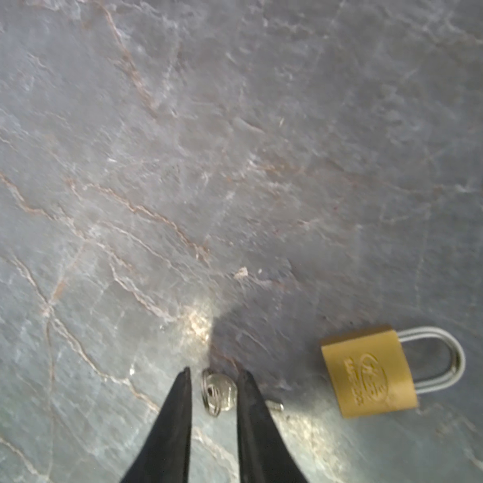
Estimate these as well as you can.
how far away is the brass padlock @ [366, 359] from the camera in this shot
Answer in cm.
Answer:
9.0
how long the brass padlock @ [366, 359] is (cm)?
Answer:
4.3
